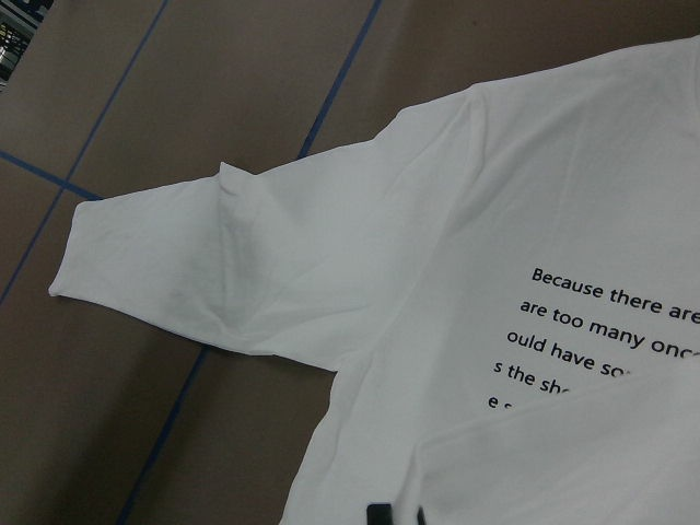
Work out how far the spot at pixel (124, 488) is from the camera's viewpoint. about 473 mm
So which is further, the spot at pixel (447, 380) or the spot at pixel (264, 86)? the spot at pixel (264, 86)
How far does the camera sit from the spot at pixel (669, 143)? about 334 mm
